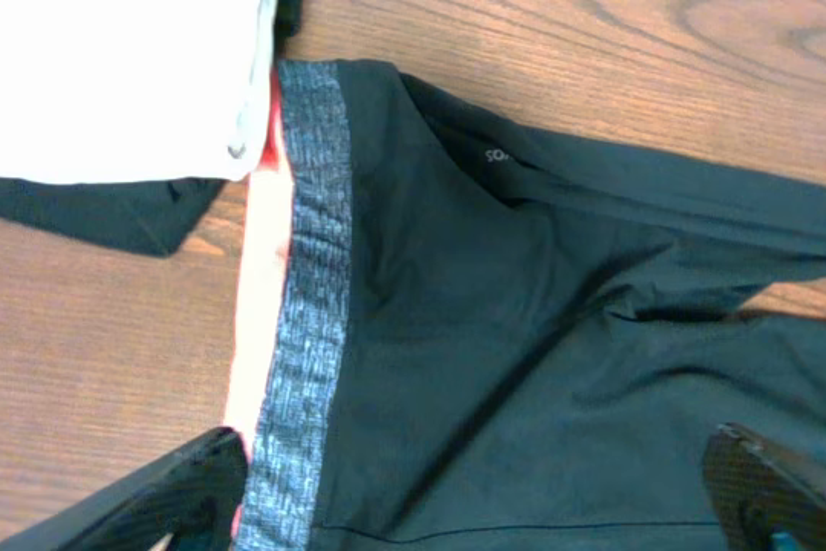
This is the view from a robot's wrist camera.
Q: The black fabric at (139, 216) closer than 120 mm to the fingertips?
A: No
